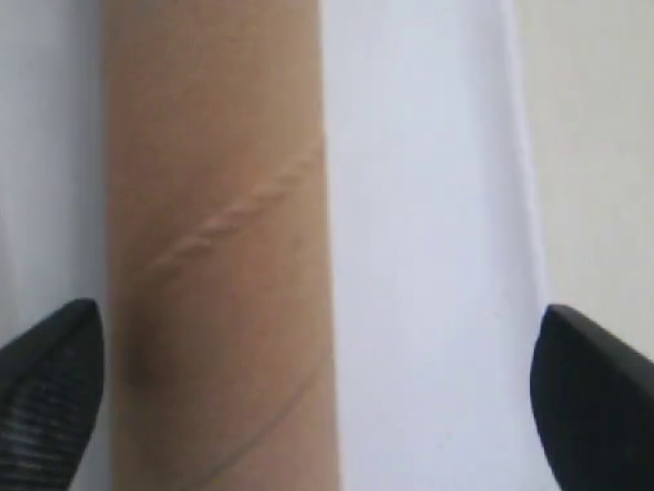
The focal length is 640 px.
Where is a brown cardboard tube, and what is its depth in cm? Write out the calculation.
Position in the image: (225, 427)
Opposite edges: (108, 206), (324, 201)
Span in pixels = √((324 - 108)² + (206 - 201)²) = 216 px
Actual span ≈ 4.7 cm
Distance from the camera = focal length × actual span / span in pixels = 640 × 4.7 / 216 = 13.9 cm
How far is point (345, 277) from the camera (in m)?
0.208
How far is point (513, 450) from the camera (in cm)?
24.6
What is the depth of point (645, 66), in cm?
31.7
